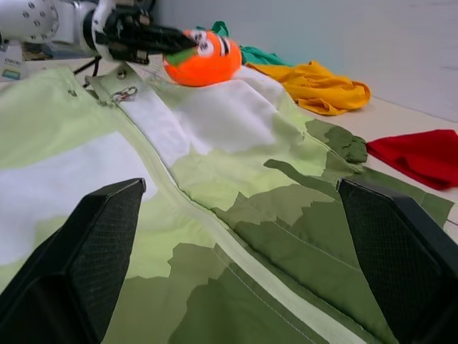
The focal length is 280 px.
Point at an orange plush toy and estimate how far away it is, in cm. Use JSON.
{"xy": [209, 64], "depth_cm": 34.7}
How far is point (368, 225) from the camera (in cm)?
8.1
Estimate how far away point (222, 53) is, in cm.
35.1
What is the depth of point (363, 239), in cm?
8.4
